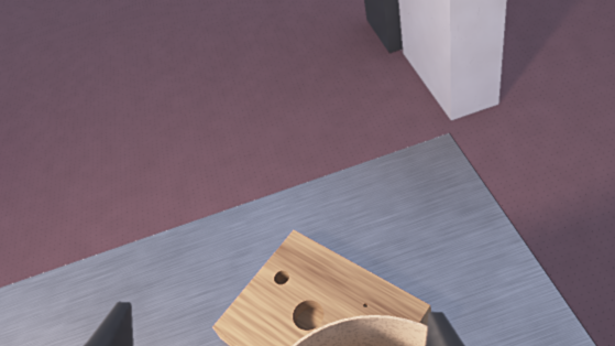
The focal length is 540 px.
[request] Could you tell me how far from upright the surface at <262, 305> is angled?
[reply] 90 deg
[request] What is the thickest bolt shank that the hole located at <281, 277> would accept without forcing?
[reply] 1.6 centimeters
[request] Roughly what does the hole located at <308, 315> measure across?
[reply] 3.0 centimeters
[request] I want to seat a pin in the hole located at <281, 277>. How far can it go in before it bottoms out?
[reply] 1.6 centimeters
